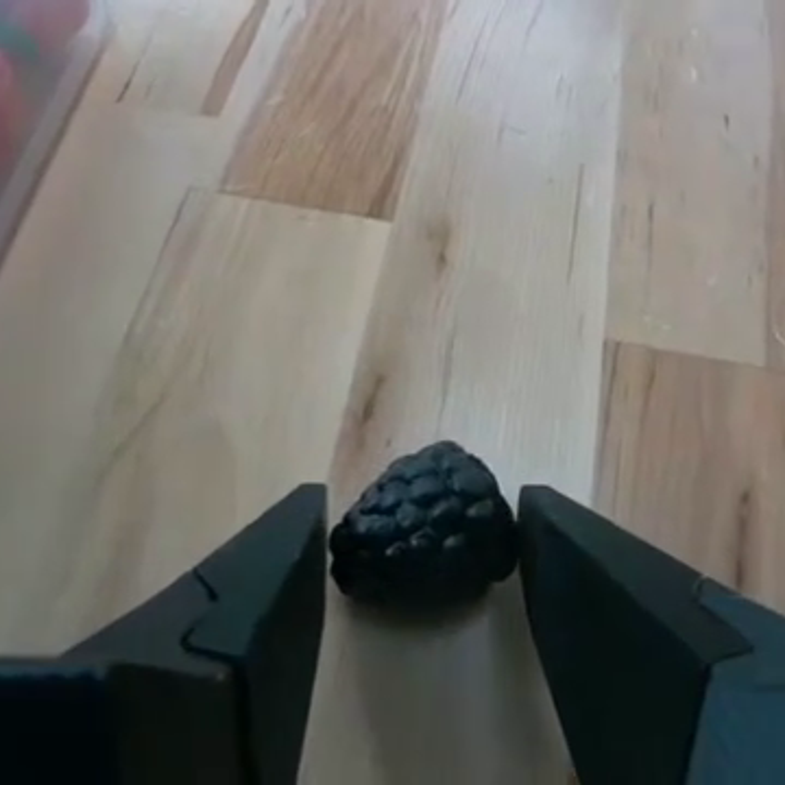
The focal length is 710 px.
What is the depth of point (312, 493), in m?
0.10
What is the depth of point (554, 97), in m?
0.16
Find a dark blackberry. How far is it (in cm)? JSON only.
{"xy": [421, 544], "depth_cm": 9.9}
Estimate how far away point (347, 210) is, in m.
0.14
